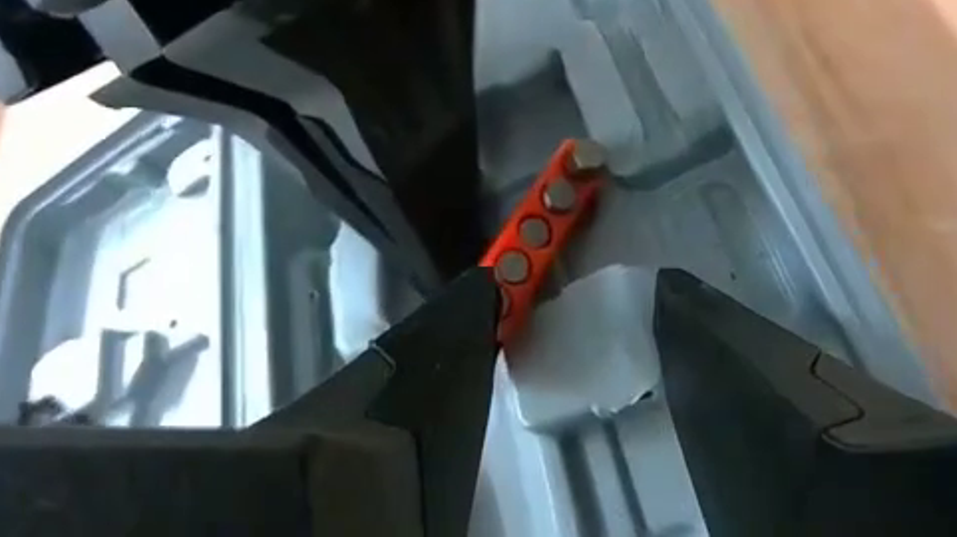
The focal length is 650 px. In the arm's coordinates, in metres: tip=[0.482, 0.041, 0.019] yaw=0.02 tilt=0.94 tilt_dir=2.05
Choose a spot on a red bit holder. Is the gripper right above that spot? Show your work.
Red bit holder: pixel (556, 205)
Spot straight below the gripper: (600, 306)
Offset right in the image ≈ -0.006 m
Offset up in the image ≈ 0.019 m
Image right, in the arm's axes = (cos(yaw), sin(yaw)) = (cos(0.02), sin(0.02)) = (1.000, 0.020)
Image up, in the arm's axes = (-sin(yaw), cos(yaw)) = (-0.020, 1.000)
Move = offset right * image right + offset up * image up = -0.006 * (1.000, 0.020) + 0.019 * (-0.020, 1.000) = (-0.006, 0.019) m
Target = tip + move = (0.482, 0.041) + (-0.006, 0.019) = (0.476, 0.060) m
Distance to move = sqrt((-0.006)^2 + 0.019^2) = 0.01992 m
Lined up (within 0.02 m)? 0.01992 < 0.02, so yes
